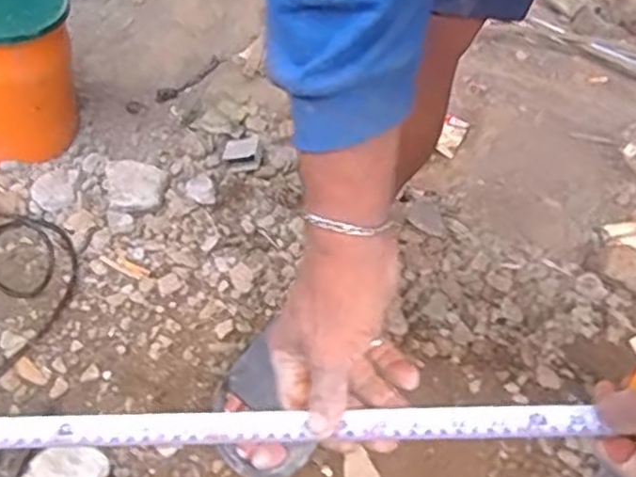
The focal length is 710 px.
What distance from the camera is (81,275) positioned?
860 millimetres

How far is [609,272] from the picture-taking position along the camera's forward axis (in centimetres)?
98.2

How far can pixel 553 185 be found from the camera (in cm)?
108.7

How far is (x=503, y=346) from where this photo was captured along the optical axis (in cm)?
89.5

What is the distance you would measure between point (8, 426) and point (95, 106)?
72.5 centimetres

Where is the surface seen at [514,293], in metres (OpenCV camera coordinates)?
(0.251, 0.070, 0.948)

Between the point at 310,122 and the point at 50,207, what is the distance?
63.5 centimetres

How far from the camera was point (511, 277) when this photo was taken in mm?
959

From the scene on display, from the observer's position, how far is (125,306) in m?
0.847

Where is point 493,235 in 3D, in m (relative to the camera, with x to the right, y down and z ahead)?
(0.237, -0.005, 0.997)

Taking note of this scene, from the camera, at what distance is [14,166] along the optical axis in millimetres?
945

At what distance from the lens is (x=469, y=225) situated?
1.016m

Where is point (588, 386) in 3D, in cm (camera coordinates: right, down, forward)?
(31.4, 17.2, 86.8)

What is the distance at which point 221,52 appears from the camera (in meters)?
1.171

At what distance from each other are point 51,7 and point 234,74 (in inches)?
13.06
